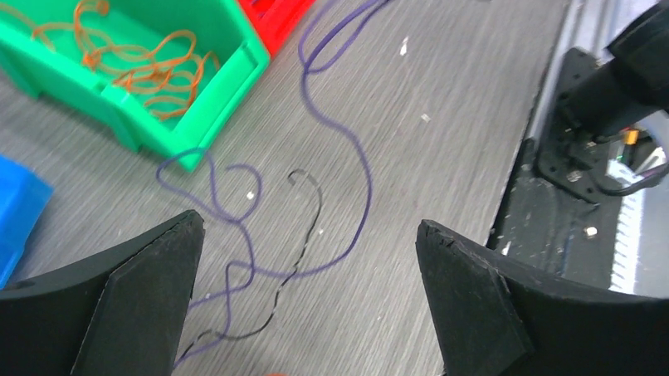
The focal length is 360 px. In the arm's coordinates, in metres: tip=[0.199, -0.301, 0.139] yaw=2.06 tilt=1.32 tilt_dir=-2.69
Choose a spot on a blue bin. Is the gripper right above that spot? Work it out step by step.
Blue bin: pixel (7, 194)
Spot straight below the gripper: (282, 282)
Gap right in the image ≈ -0.160 m
Gap up in the image ≈ 0.032 m
Image right, in the arm's axes = (cos(yaw), sin(yaw)) = (cos(2.06), sin(2.06)) = (-0.470, 0.883)
Image up, in the arm's axes = (-sin(yaw), cos(yaw)) = (-0.883, -0.470)
Move = gap right × image right + gap up × image up = -0.160 × (-0.470, 0.883) + 0.032 × (-0.883, -0.470) = (0.047, -0.156) m
New position = tip + move = (0.199, -0.301) + (0.047, -0.156) = (0.246, -0.457) m
Length of the move = √(0.047² + (-0.156)²) = 0.163 m
Lined up (within 0.02 m)? 0.163 ≥ 0.02, so no
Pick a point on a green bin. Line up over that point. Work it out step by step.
Green bin: pixel (154, 7)
Spot straight below the gripper: (282, 282)
Gap right in the image ≈ -0.120 m
Gap up in the image ≈ 0.212 m
Image right, in the arm's axes = (cos(yaw), sin(yaw)) = (cos(2.06), sin(2.06)) = (-0.470, 0.883)
Image up, in the arm's axes = (-sin(yaw), cos(yaw)) = (-0.883, -0.470)
Move = gap right × image right + gap up × image up = -0.120 × (-0.470, 0.883) + 0.212 × (-0.883, -0.470) = (-0.131, -0.206) m
New position = tip + move = (0.199, -0.301) + (-0.131, -0.206) = (0.068, -0.507) m
Length of the move = √((-0.131)² + (-0.206)²) = 0.244 m
Already lined up (within 0.02 m)? 0.244 ≥ 0.02, so no
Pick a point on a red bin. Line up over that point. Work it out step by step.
Red bin: pixel (276, 2)
Spot straight below the gripper: (282, 282)
Gap right in the image ≈ -0.020 m
Gap up in the image ≈ 0.227 m
Image right, in the arm's axes = (cos(yaw), sin(yaw)) = (cos(2.06), sin(2.06)) = (-0.470, 0.883)
Image up, in the arm's axes = (-sin(yaw), cos(yaw)) = (-0.883, -0.470)
Move = gap right × image right + gap up × image up = -0.020 × (-0.470, 0.883) + 0.227 × (-0.883, -0.470) = (-0.191, -0.124) m
New position = tip + move = (0.199, -0.301) + (-0.191, -0.124) = (0.008, -0.425) m
Length of the move = √((-0.191)² + (-0.124)²) = 0.228 m
Already lined up (within 0.02 m)? 0.228 ≥ 0.02, so no
